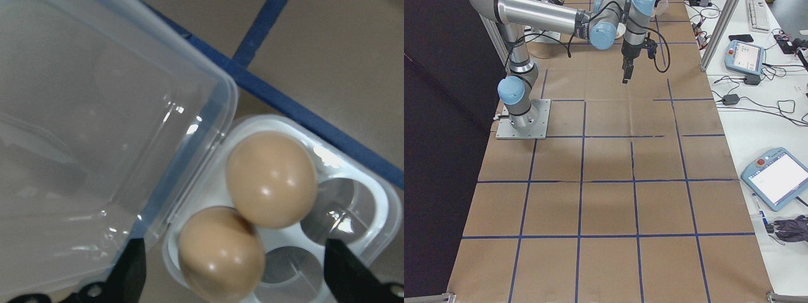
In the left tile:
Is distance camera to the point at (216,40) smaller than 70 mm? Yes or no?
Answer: no
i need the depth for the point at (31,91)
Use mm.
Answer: approximately 164 mm
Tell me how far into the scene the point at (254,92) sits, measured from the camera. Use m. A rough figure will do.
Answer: approximately 0.17 m
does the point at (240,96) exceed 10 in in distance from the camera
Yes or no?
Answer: no
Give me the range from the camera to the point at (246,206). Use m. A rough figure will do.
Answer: approximately 0.13 m
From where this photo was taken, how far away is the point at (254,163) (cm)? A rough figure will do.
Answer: approximately 13 cm
